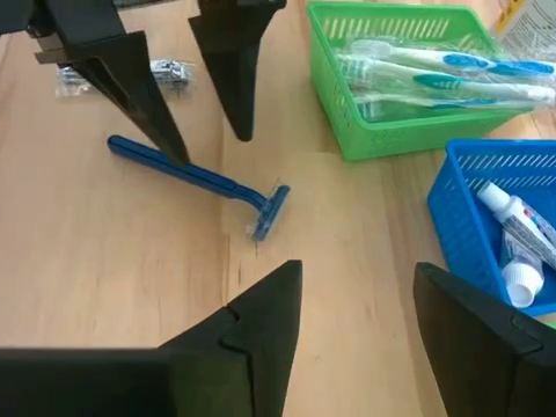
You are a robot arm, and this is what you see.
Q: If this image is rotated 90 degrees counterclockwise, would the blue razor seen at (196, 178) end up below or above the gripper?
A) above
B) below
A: B)
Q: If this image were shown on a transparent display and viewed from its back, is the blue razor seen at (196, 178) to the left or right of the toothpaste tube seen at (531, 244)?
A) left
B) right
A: B)
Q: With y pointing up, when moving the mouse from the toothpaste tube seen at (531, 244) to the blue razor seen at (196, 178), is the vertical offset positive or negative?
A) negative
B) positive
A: B)
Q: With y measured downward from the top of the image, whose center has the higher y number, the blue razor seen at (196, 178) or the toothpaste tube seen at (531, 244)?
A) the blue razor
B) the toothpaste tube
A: B)
